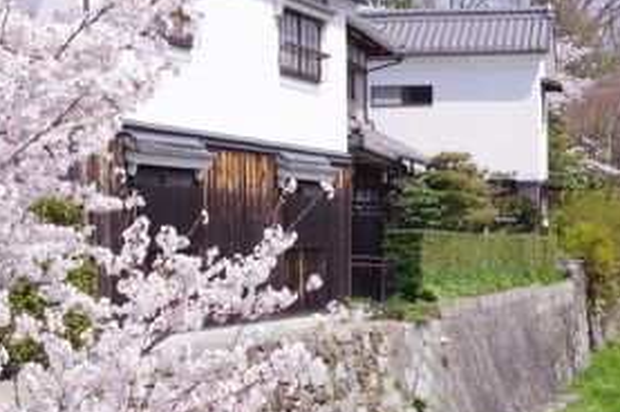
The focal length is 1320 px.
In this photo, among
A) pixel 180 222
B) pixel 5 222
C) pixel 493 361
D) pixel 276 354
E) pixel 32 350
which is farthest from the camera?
pixel 493 361

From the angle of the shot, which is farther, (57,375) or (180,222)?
(180,222)

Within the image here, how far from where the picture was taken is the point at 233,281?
5.91 meters

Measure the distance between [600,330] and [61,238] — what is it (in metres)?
36.7

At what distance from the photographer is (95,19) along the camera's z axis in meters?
5.54

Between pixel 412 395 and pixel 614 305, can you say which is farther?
pixel 614 305

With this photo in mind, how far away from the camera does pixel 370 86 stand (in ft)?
126

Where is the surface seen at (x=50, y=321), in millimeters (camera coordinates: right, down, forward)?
(-1104, 493, 5693)

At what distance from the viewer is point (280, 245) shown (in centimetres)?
632

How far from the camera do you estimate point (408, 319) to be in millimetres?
21760

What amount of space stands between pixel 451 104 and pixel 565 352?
902cm

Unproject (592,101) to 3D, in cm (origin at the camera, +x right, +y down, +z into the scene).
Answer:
(1119, -414, 5205)

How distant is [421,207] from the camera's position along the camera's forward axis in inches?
1159

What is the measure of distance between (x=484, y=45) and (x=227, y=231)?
67.7 feet

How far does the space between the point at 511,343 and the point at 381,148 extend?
4.94 m

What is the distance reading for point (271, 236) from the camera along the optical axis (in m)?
6.45

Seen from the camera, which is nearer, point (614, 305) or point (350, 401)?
point (350, 401)

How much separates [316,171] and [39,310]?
10.6 m

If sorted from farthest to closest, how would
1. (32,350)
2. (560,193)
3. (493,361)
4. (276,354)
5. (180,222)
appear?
(560,193), (493,361), (180,222), (32,350), (276,354)

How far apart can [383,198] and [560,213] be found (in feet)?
43.1

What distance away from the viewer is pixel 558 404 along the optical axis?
95.7 feet

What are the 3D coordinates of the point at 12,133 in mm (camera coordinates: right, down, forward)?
(-999, -242, 4543)

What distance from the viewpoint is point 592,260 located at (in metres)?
39.9
